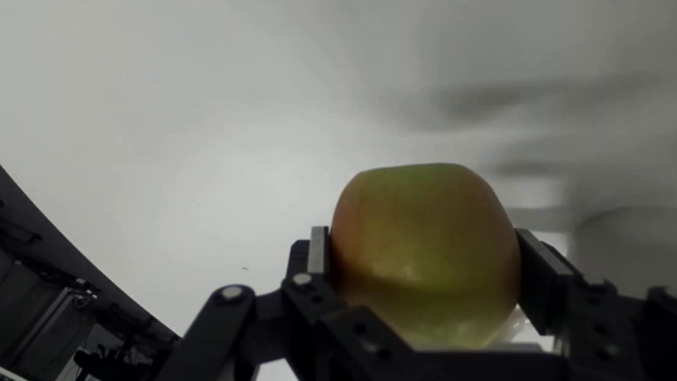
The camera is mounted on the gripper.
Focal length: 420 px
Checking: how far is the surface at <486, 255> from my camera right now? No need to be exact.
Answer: 13 centimetres, roughly.
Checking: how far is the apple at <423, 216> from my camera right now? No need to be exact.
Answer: 13 centimetres, roughly.
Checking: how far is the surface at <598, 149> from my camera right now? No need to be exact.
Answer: 17 centimetres, roughly.
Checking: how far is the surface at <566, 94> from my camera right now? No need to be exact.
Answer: 16 centimetres, roughly.
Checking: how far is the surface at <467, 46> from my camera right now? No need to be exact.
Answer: 16 centimetres, roughly.
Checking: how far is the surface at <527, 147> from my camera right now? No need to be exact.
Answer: 18 centimetres, roughly.
